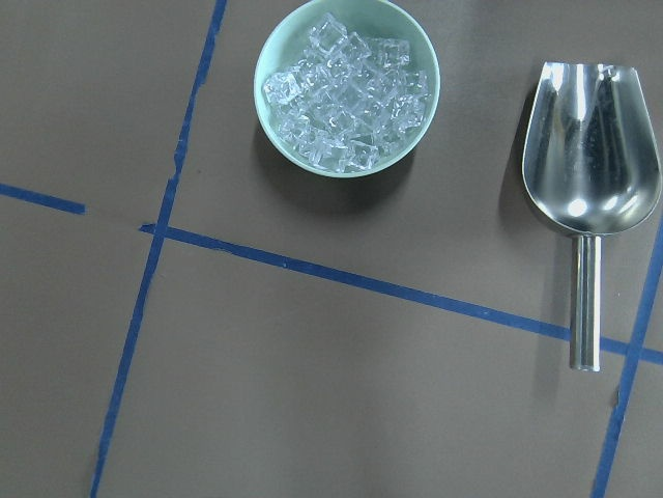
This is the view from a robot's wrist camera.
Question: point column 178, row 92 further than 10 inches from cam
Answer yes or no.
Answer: Yes

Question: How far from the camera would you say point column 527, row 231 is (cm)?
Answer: It's 38.9 centimetres away.

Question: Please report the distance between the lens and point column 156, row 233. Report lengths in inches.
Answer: Close to 16.3 inches.

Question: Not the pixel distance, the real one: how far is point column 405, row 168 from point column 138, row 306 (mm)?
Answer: ~258 millimetres

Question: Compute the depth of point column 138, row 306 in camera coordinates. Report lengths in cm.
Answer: Close to 41.5 centimetres.

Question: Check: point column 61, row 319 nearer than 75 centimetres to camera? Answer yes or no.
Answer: Yes

